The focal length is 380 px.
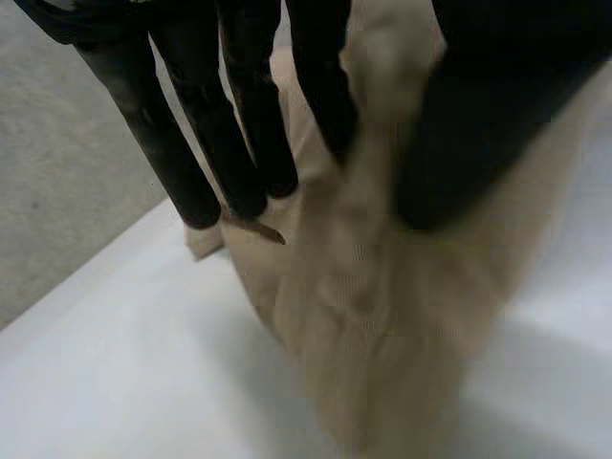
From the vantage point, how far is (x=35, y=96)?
487mm

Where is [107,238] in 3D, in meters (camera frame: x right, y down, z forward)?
(-0.296, 0.009, 0.554)

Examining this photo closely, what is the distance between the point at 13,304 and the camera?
19.68 inches

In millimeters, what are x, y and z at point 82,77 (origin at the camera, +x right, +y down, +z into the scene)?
(-310, -214, 514)

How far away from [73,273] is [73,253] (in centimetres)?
2.9

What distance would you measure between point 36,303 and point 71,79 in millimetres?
309

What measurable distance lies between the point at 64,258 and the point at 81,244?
0.03 meters

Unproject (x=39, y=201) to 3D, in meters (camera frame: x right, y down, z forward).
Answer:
(-0.361, -0.043, 0.502)

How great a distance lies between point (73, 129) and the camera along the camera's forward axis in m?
0.51

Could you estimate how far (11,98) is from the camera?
47.4cm

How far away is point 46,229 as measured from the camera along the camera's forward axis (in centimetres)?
51.0

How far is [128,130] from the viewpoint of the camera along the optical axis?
1.819 ft

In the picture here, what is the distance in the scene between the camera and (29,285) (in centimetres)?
50.7

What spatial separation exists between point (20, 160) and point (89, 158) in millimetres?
79

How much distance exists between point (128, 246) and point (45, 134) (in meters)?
0.18

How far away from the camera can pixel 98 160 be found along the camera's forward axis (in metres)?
0.54

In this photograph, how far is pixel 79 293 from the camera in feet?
1.56

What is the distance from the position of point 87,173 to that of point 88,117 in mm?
79
